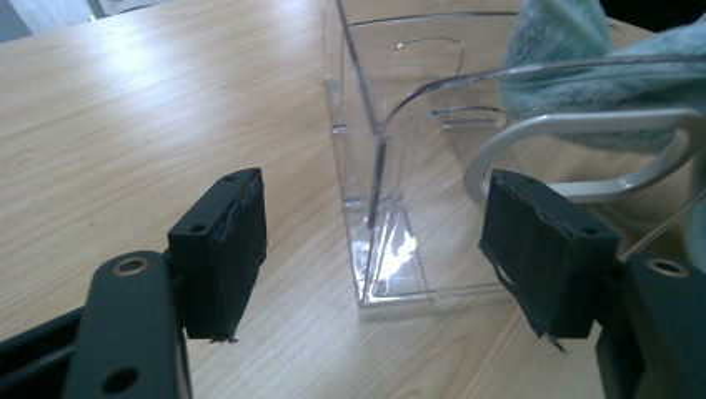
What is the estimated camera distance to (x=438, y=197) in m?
0.26

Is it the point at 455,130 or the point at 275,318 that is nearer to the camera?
the point at 275,318

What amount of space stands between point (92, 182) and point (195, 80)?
0.448 feet

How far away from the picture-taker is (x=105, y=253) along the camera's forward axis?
0.720 ft

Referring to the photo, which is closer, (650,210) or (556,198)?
(556,198)

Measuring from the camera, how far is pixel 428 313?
204mm

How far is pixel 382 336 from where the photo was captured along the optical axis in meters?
0.20

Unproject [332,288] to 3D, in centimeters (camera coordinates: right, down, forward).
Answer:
(-1.2, 5.2, 21.1)

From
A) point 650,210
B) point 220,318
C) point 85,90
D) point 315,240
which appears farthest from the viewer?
point 85,90

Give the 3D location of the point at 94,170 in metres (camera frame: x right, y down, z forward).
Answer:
(-0.189, -0.022, 0.262)

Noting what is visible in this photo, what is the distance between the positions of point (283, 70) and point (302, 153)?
123 mm

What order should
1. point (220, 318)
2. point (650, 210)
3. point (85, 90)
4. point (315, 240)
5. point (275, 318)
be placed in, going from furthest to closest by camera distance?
1. point (85, 90)
2. point (650, 210)
3. point (315, 240)
4. point (275, 318)
5. point (220, 318)

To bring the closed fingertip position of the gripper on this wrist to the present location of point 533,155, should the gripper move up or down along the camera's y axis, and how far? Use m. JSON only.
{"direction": "up", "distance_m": 0.032}

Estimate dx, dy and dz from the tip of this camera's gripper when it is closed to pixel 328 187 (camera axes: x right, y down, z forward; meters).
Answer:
(-0.022, -0.005, 0.155)

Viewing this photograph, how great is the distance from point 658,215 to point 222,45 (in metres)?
0.42

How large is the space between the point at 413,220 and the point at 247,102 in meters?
0.19

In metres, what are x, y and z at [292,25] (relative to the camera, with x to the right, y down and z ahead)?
(-0.071, -0.204, 0.422)

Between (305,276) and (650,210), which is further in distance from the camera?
(650,210)

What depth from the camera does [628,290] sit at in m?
0.07

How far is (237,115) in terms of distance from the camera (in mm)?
309

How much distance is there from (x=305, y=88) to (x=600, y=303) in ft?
1.01

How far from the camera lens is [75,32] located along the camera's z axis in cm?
38.9

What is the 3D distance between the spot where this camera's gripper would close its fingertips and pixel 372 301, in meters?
0.12

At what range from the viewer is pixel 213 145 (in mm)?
285

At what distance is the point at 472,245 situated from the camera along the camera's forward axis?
0.24m

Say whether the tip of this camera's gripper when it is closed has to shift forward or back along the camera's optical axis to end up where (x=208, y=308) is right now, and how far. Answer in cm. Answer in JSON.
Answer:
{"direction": "back", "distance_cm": 3.2}

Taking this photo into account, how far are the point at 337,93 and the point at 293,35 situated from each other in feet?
0.40
